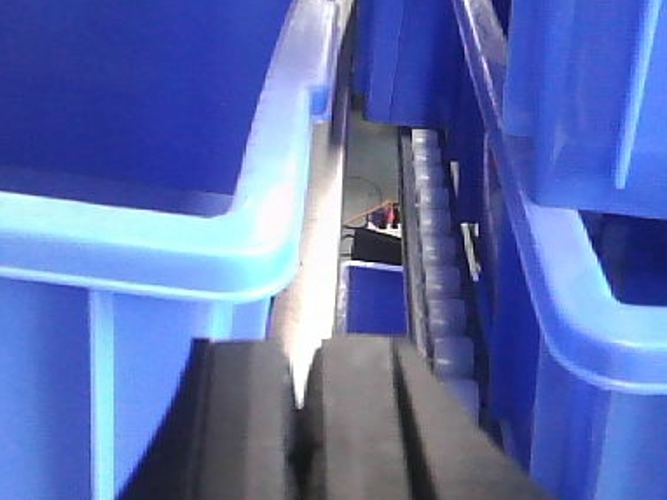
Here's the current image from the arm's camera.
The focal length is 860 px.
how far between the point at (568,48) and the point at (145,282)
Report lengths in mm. 147
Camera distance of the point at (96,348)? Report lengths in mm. 231
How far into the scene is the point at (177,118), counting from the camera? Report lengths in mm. 540
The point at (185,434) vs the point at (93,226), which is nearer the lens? point at (185,434)
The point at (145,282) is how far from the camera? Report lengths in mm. 215
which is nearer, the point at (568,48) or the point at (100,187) point at (568,48)
